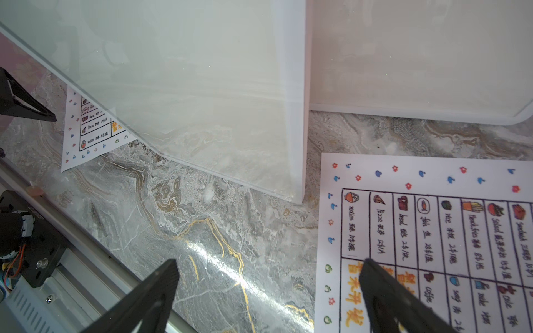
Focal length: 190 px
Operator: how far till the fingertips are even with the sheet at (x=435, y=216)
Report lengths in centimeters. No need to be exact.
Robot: 9 centimetres
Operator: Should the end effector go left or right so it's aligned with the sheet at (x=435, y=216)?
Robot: right
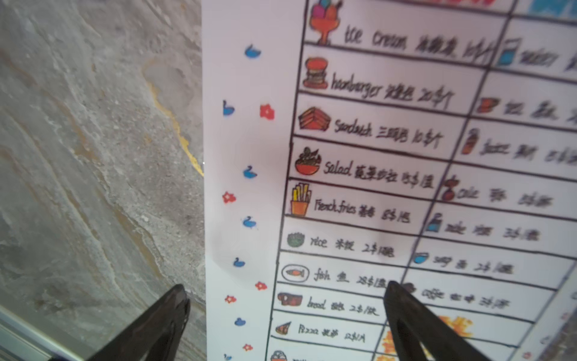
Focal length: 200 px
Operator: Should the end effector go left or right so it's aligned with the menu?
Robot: right
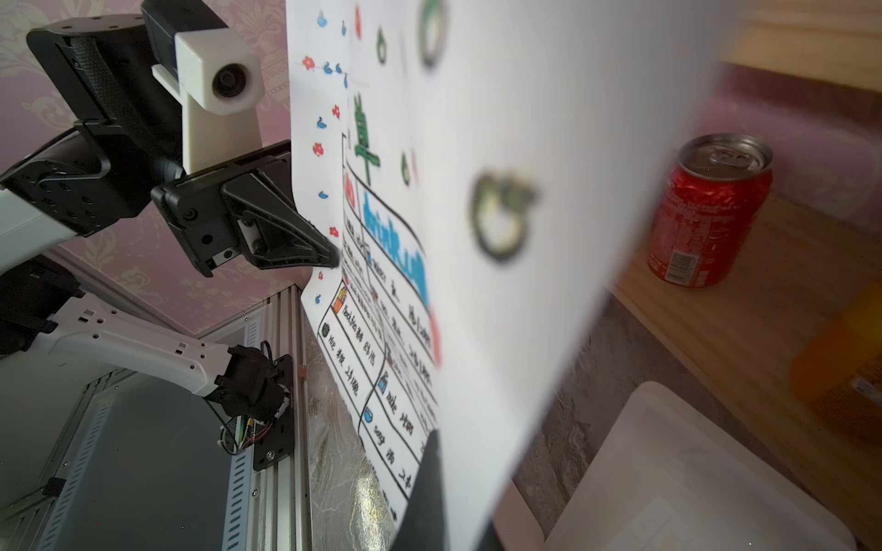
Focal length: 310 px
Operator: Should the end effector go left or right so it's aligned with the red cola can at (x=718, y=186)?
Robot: right
